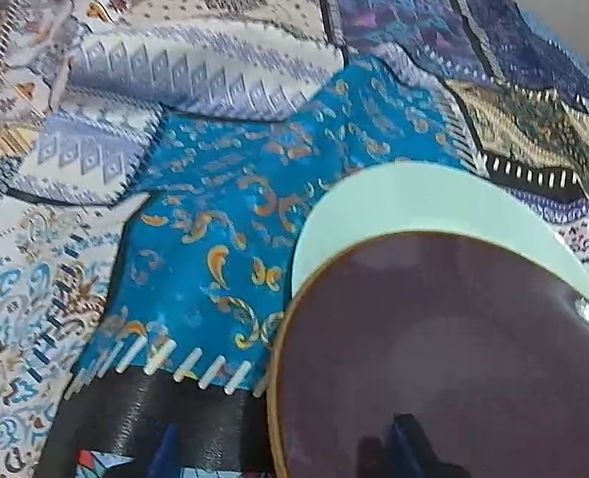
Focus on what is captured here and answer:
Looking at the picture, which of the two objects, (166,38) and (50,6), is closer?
(166,38)

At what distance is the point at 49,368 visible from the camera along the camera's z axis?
176mm

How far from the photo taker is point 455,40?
0.448m

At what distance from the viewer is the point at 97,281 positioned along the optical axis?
0.202m

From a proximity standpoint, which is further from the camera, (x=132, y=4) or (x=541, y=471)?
(x=132, y=4)

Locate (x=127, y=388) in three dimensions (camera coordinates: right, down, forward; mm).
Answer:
(-54, 47, 129)

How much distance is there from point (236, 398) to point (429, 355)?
6.9 centimetres

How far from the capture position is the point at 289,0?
47.7cm

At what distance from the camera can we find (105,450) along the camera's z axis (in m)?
0.115

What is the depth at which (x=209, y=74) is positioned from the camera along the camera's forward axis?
33.9cm

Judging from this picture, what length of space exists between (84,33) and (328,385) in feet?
1.614

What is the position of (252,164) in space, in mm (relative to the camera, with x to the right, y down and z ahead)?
(-19, -35, 204)

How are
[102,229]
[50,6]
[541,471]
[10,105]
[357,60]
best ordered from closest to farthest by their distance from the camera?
[541,471]
[102,229]
[357,60]
[10,105]
[50,6]

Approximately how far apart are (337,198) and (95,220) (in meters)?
0.137

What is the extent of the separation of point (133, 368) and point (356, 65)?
25.0cm

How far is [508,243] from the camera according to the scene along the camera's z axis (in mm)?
224

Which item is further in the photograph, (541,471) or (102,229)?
(102,229)

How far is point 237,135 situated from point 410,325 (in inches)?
8.86

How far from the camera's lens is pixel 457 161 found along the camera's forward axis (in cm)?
26.6

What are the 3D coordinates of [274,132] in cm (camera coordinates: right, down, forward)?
(-1.0, -5.7, 22.9)

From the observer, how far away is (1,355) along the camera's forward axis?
0.612 ft

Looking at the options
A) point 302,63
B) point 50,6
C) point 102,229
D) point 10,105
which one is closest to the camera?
point 102,229

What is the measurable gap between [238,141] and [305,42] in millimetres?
130
